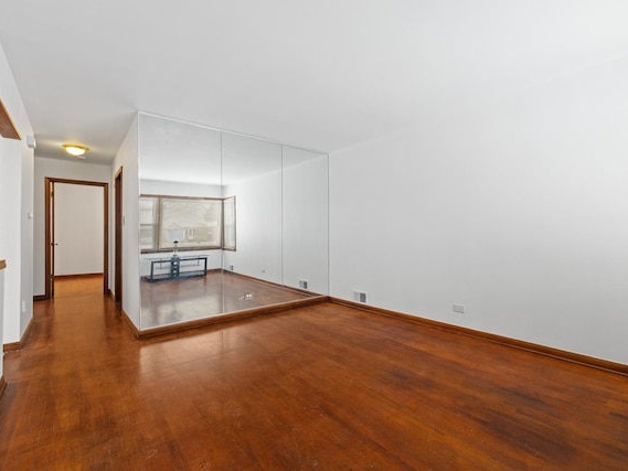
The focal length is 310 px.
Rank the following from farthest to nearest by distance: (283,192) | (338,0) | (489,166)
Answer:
1. (283,192)
2. (489,166)
3. (338,0)

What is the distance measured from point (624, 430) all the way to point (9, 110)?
5.08 meters

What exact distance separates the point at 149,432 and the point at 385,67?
3185 millimetres

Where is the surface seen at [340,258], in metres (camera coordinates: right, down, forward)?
(0.46, 0.39, 5.21)

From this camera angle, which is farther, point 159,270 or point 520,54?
point 159,270

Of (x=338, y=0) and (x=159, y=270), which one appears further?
(x=159, y=270)

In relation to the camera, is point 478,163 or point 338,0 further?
point 478,163

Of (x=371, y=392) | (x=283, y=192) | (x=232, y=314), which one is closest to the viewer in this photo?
(x=371, y=392)

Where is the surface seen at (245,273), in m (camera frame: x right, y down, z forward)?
(-1.00, 0.56, 4.57)

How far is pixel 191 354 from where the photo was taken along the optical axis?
10.0ft

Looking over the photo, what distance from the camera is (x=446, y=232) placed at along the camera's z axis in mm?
3736

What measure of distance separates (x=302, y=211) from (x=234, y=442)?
382cm

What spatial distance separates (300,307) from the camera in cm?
497

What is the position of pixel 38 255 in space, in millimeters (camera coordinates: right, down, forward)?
(-4905, 354, 5609)

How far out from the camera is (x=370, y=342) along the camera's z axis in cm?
335

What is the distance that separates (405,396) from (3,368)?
345 centimetres

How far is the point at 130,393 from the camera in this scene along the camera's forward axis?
7.67 ft

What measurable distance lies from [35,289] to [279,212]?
4.57 m

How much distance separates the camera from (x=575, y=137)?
2.74m

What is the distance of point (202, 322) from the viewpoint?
3.94 metres

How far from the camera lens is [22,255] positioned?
350 centimetres

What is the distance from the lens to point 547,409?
2.04 metres

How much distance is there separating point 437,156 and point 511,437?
9.91ft
